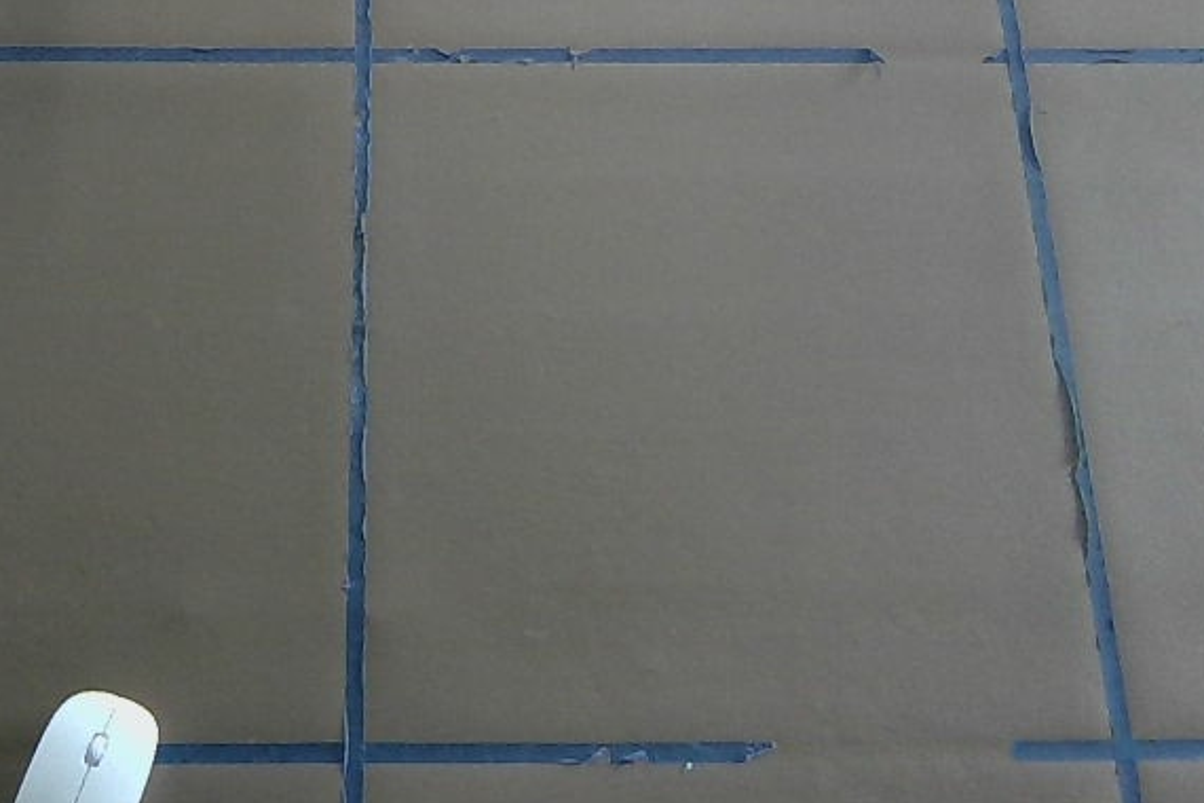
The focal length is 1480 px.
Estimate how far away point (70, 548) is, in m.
0.790
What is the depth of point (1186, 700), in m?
0.765
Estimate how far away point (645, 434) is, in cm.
81.7
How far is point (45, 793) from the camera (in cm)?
72.5
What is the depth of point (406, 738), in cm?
75.9
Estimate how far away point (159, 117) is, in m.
0.885
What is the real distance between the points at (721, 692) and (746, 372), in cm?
17.3
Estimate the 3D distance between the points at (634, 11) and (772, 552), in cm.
33.2
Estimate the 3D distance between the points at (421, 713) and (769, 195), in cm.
35.3
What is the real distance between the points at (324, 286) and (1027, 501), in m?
0.403
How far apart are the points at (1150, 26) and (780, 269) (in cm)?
28.4
